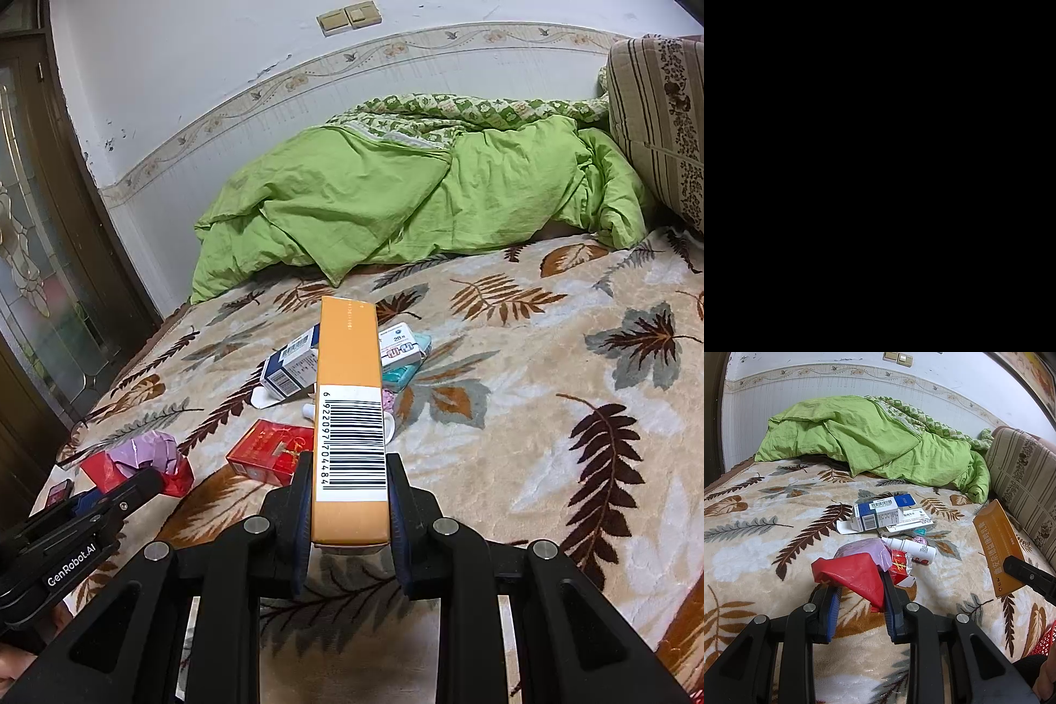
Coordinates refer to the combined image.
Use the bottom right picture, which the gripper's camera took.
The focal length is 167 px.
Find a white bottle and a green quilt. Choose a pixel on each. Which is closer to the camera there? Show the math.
White bottle: at (912, 548), depth: about 26.3 cm
Green quilt: at (870, 441), depth: about 51.2 cm
Compare the depths: 26.3 < 51.2
Answer: white bottle
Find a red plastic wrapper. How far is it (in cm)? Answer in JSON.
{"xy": [854, 577], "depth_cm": 8.5}
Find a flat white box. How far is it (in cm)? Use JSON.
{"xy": [912, 521], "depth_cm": 31.8}
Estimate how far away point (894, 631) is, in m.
0.067
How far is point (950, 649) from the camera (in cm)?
5.6
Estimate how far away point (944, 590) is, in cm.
21.9
